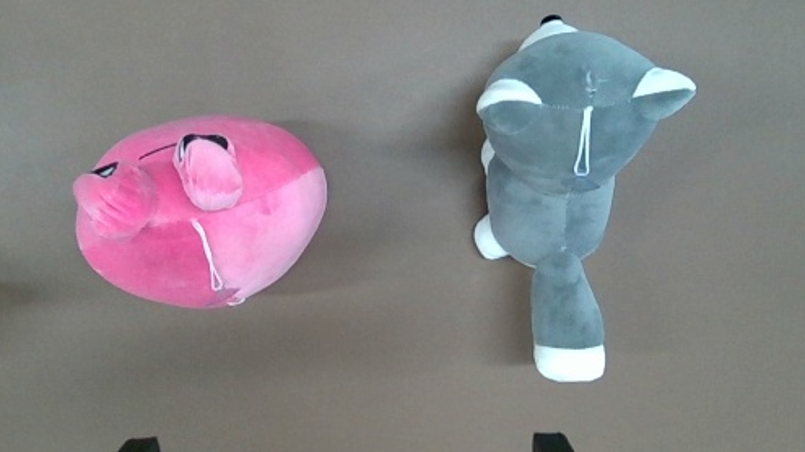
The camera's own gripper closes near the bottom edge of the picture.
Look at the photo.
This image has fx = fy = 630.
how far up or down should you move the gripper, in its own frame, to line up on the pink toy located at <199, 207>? up: 40 millimetres
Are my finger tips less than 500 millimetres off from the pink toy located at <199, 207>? yep
